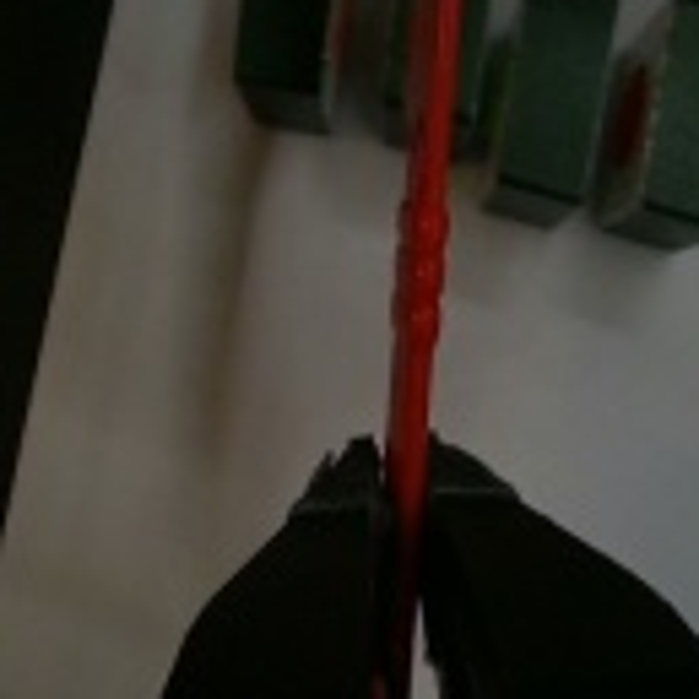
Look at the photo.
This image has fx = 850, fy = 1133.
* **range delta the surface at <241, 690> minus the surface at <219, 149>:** -15.0 cm
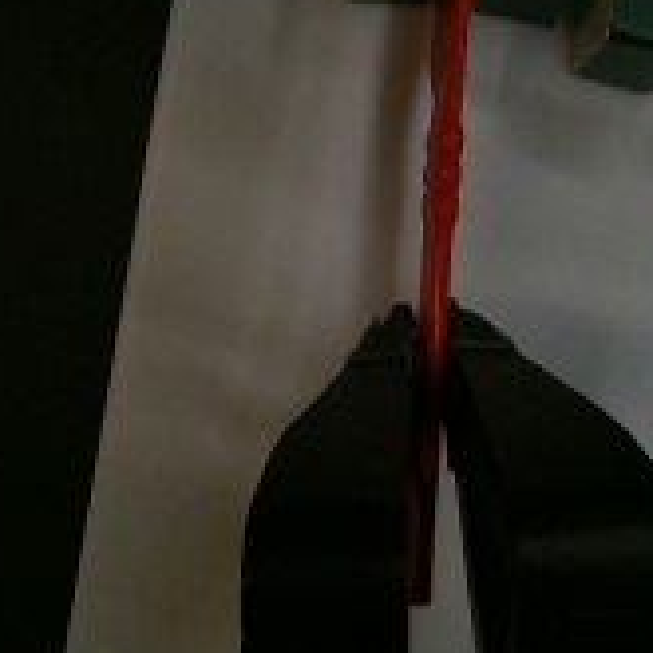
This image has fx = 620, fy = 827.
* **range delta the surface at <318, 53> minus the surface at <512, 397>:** 6.3 cm
